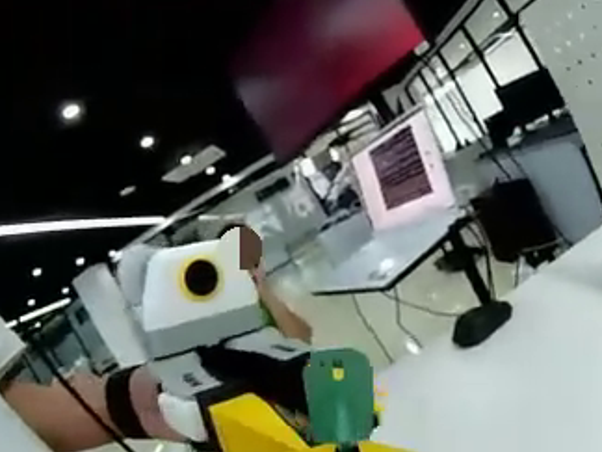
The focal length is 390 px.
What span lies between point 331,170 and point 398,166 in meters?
4.37

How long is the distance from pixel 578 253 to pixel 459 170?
450.7 centimetres

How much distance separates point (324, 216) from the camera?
526.9cm

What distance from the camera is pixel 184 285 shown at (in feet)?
0.74

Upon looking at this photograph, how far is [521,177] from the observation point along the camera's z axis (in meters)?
2.33

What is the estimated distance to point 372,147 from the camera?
0.96 meters

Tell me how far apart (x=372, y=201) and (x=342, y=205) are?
397.6 cm

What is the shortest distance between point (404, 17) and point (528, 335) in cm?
53.1

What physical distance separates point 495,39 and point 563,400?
206.39 inches

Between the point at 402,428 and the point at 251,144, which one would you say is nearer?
the point at 402,428

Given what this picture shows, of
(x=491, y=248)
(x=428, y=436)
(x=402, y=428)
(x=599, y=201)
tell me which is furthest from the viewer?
(x=491, y=248)

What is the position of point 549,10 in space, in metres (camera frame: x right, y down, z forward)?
(0.275, -0.261, 0.338)

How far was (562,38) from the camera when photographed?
345mm

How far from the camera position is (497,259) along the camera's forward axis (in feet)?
8.77

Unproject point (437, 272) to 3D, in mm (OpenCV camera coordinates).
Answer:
(1219, 409, 3348)

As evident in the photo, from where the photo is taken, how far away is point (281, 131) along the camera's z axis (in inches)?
39.38

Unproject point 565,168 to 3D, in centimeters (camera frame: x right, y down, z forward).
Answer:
(150.8, -37.0, 187.9)

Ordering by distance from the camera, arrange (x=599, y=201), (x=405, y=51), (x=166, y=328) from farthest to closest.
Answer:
1. (x=599, y=201)
2. (x=405, y=51)
3. (x=166, y=328)

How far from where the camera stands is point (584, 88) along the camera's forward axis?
1.162 feet

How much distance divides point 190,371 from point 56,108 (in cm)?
320.6

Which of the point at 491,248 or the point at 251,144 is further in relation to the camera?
the point at 251,144

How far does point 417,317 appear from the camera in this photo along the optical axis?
2782 mm

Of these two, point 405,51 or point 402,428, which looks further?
point 405,51
